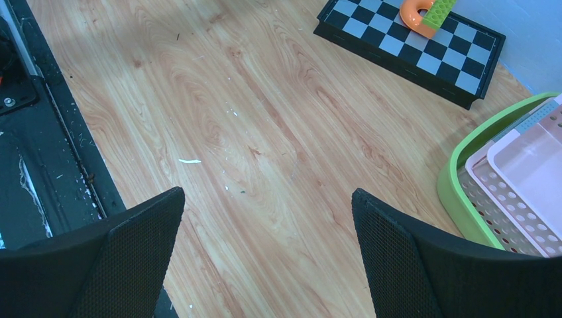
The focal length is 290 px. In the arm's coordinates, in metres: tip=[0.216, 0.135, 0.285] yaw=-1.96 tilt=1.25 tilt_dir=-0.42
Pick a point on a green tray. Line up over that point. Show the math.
Green tray: pixel (476, 232)
Going straight down, the gripper lands at: (257, 243)
Offset right in the picture ≈ 0.285 m
Offset up in the picture ≈ 0.011 m
Picture right, in the arm's axes = (cos(yaw), sin(yaw)) = (cos(-1.96), sin(-1.96)) = (-0.379, -0.925)
Picture up, in the arm's axes = (-sin(yaw), cos(yaw)) = (0.925, -0.379)
Move = offset right * picture right + offset up * picture up = 0.285 * (-0.379, -0.925) + 0.011 * (0.925, -0.379) = (-0.098, -0.268) m
Target = tip + move = (0.216, 0.135) + (-0.098, -0.268) = (0.118, -0.133) m
Length of the move = sqrt((-0.098)^2 + (-0.268)^2) = 0.285 m
Lined up before the move (within 0.02 m)? 0.285 >= 0.02, so no
